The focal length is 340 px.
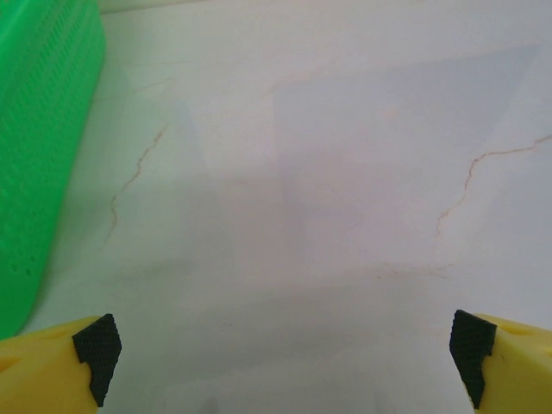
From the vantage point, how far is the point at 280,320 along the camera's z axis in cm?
15.6

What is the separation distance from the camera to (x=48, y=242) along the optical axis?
0.181 meters

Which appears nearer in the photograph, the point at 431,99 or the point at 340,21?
the point at 431,99

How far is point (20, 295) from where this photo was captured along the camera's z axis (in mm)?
151

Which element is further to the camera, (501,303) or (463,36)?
(463,36)

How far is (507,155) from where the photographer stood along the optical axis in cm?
20.8

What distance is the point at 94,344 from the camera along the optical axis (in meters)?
0.084

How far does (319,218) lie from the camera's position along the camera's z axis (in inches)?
7.42

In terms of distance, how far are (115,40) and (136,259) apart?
26.1 centimetres

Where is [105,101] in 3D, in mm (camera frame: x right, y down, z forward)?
(-138, -85, 272)

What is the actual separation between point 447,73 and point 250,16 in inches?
7.91

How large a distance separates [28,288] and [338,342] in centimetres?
14.5

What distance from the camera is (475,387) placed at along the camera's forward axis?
3.27 inches

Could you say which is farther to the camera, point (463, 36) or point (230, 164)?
point (463, 36)

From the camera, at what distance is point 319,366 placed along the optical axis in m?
0.143

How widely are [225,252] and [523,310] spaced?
143mm

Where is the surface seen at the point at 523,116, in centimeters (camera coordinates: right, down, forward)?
(16.8, -6.2, 22.8)

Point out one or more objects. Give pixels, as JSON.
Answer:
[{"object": "bright green mesh basket", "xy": [39, 138]}]
